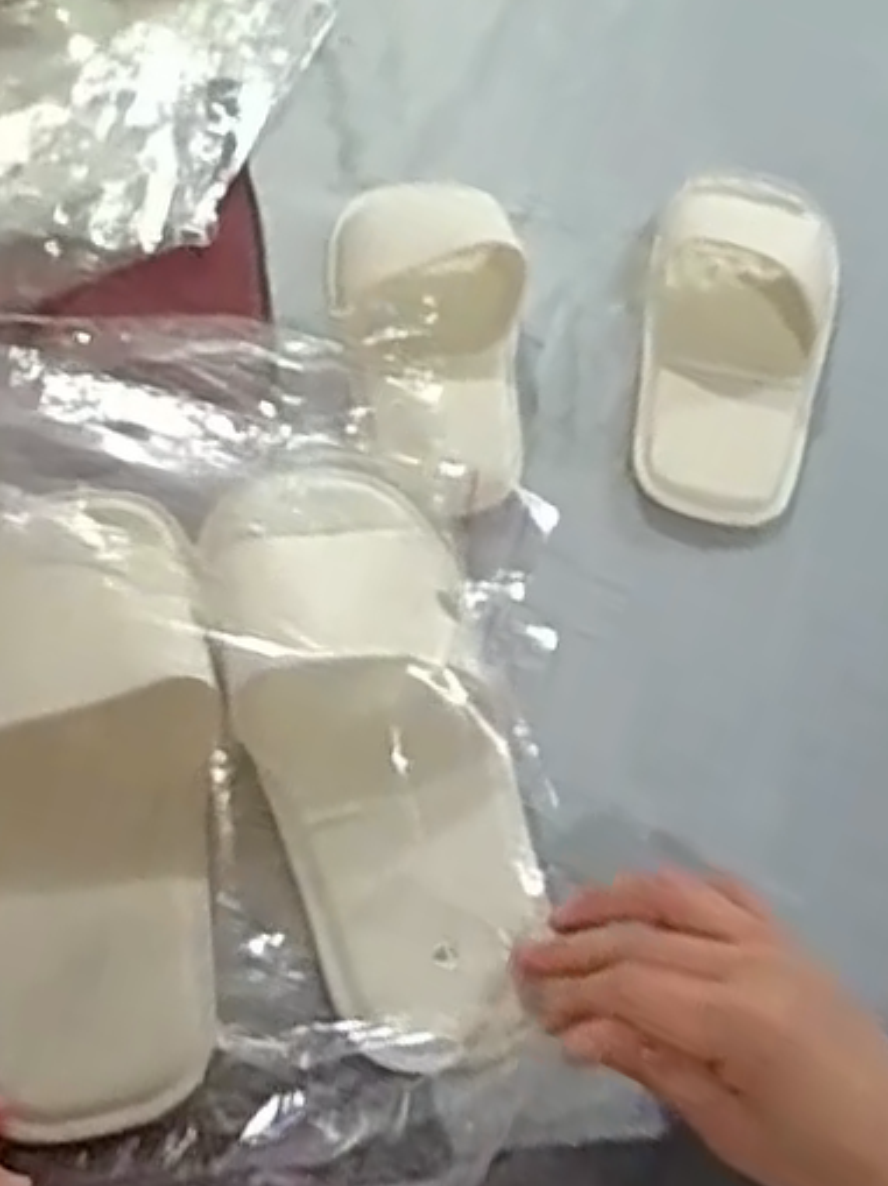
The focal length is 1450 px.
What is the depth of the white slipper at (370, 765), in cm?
59.0
